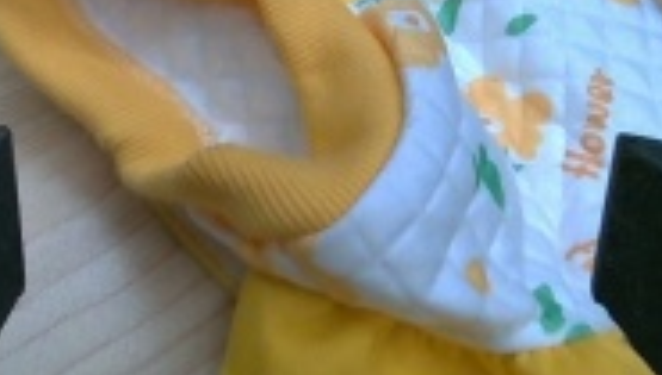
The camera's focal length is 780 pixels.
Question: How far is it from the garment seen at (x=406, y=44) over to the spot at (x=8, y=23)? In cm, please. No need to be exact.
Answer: The distance is about 9 centimeters.

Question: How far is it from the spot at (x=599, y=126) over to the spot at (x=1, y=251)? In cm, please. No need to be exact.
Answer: The distance is about 15 centimeters.

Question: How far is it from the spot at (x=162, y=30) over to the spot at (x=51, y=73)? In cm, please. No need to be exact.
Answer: The distance is about 3 centimeters.

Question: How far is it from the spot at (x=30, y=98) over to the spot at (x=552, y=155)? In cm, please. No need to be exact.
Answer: The distance is about 13 centimeters.

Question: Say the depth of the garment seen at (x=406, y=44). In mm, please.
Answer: 160 millimeters from the camera.

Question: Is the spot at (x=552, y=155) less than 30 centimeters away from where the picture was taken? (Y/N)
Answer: Y

